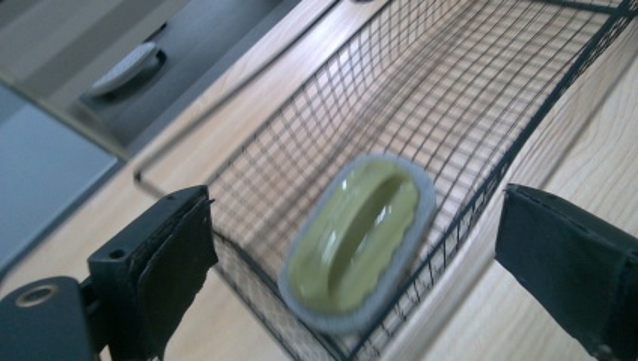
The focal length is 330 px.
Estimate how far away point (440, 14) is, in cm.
34.4
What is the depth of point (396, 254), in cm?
21.2
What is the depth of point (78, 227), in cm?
36.5
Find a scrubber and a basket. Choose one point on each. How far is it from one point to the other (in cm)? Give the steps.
Scrubber: at (355, 244), depth ≈ 20.6 cm
Basket: at (437, 89), depth ≈ 29.5 cm
Offset in the image plane ≈ 14.9 cm
Depth offset = 29.5 - 20.6 = 8.9 cm
Distance = sqrt(offset in the image plane^2 + depth offset^2) = sqrt(14.9^2 + 8.9^2) = 17.4 cm
